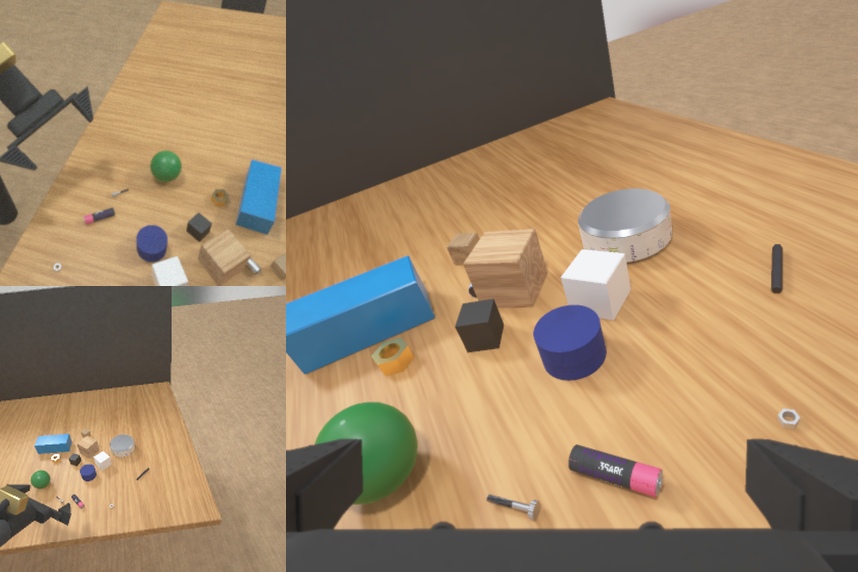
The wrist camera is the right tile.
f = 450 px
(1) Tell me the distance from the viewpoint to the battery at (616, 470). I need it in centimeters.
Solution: 23.9
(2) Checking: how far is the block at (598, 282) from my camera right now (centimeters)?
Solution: 33.2
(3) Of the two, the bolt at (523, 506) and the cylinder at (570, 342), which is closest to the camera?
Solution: bolt
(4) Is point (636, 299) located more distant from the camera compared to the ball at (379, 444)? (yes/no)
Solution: Yes.
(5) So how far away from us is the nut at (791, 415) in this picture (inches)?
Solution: 10.1
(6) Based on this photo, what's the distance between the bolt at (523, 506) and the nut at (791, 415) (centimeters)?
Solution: 15.6
